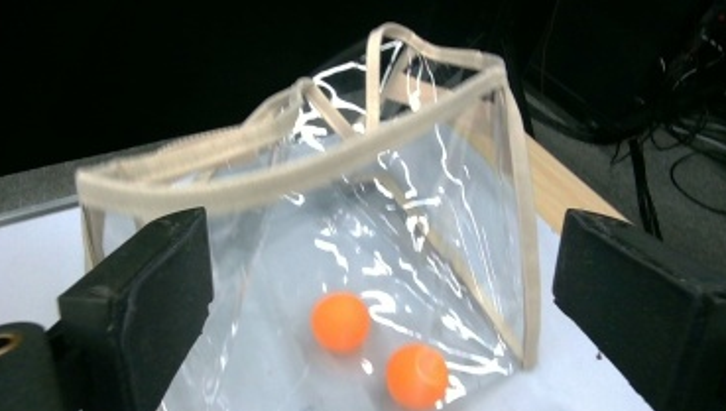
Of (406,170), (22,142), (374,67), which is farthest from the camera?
(22,142)

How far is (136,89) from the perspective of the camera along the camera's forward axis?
1.110 m

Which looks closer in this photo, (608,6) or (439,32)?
(608,6)

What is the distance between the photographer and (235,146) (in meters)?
0.184

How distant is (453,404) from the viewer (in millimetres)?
287

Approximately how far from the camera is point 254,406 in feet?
0.908

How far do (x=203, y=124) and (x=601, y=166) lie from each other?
130.6 centimetres

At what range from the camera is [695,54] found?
1.532 m

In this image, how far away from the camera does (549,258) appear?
0.376m

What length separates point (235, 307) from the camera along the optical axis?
32.2cm

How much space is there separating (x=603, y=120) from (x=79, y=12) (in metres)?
1.595

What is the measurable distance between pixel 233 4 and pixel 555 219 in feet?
3.322

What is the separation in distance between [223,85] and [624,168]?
52.29 inches

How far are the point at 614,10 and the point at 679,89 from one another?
49.0 cm

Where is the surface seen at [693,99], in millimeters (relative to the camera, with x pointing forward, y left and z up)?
(1589, -1202, 387)

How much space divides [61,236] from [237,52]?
3.178ft

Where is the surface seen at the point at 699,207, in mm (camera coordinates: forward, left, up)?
(1353, -1041, -6)

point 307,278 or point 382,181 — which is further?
point 382,181

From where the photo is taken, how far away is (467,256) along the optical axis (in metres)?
0.357

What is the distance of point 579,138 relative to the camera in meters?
1.546

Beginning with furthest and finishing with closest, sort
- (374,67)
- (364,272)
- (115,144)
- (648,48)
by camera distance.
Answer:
(648,48) → (115,144) → (364,272) → (374,67)

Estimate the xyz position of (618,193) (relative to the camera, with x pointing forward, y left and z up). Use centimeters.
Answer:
(137.8, -81.0, 3.7)
